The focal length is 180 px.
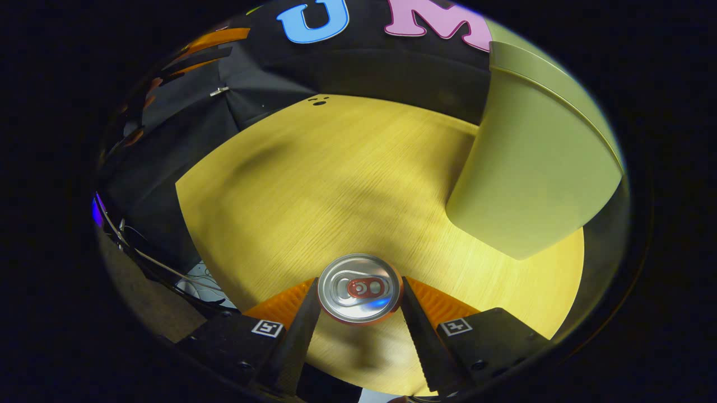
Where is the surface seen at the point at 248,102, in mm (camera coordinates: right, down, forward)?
(-502, -546, 559)

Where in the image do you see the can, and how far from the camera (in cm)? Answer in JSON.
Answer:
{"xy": [359, 288], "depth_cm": 12.1}

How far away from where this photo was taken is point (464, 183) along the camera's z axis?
0.637ft

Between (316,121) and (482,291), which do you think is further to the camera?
(316,121)

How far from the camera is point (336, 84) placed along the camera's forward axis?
55.9cm

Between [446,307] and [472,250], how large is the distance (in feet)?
0.534

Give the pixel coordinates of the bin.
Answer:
[532,168]

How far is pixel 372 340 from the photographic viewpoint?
14.8 centimetres

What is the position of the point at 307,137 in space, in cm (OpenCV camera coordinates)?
(-12.9, -20.3, 41.1)

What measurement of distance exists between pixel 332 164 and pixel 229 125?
2.086 feet

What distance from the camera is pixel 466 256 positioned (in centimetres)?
20.7

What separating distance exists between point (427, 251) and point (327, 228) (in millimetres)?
141

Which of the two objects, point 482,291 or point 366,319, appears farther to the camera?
point 482,291

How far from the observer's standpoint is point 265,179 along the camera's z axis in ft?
1.060

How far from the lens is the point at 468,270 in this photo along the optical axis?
19.4 centimetres

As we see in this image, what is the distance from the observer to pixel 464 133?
0.400m

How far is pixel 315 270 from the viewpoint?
0.211 meters

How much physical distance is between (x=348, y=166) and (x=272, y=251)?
21.3cm

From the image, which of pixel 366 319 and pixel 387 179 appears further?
pixel 387 179
